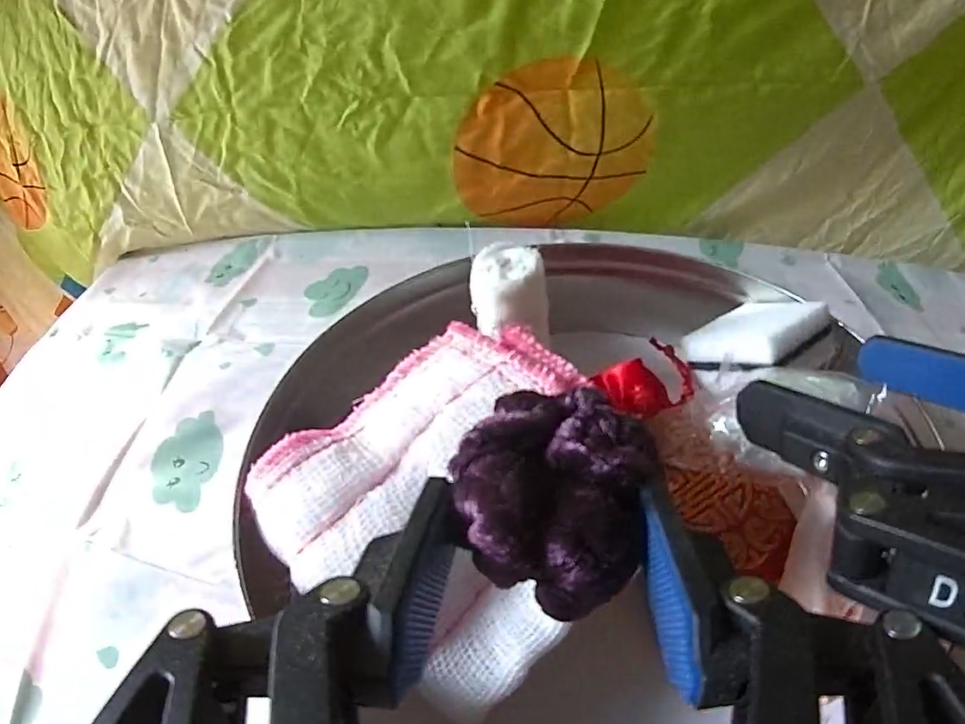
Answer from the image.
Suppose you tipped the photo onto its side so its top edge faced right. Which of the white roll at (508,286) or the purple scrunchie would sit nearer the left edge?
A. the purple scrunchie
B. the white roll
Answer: A. the purple scrunchie
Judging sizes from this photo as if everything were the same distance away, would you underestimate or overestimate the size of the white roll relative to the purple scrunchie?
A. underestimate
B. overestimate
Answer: A. underestimate
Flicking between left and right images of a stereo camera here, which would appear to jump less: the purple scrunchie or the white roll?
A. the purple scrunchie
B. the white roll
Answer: B. the white roll
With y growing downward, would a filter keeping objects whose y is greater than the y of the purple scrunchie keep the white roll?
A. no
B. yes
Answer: A. no
